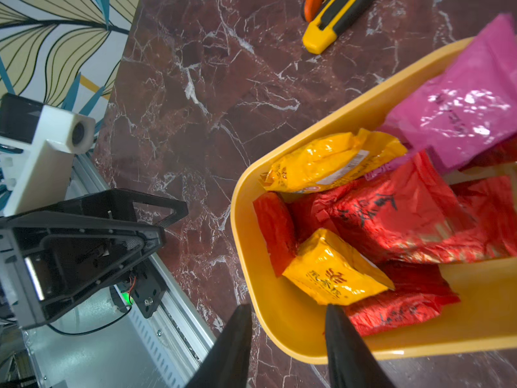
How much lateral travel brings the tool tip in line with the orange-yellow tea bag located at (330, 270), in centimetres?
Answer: About 3.1 cm right.
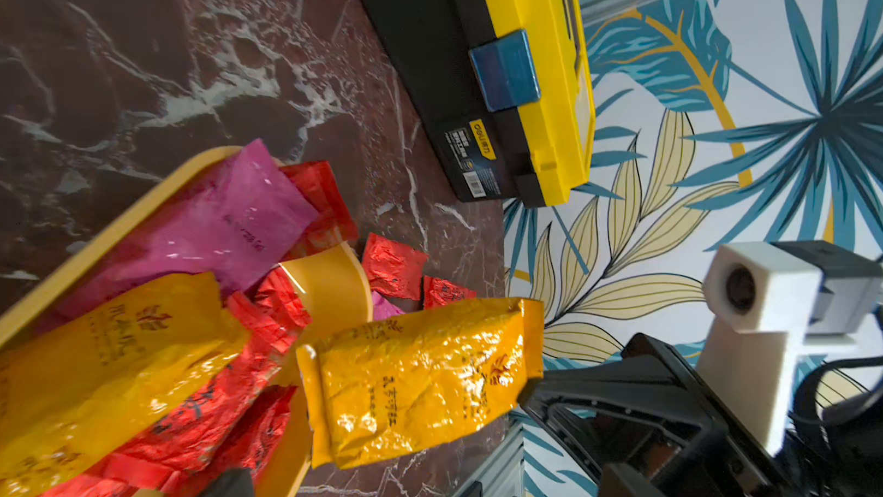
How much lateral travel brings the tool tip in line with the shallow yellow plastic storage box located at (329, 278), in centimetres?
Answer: About 7.5 cm left.
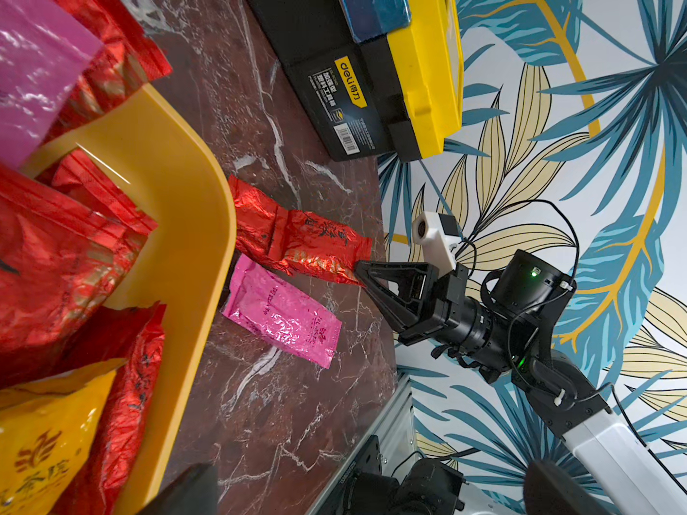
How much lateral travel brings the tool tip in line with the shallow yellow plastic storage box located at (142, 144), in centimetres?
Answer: About 13.2 cm left.
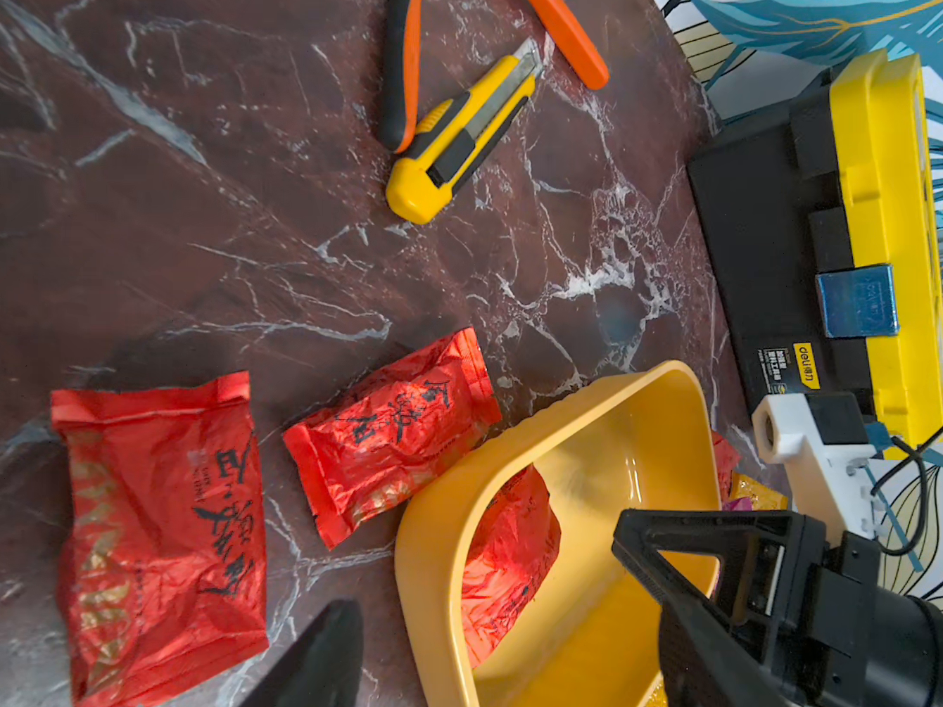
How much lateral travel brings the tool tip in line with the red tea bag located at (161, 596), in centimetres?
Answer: About 10.8 cm left.
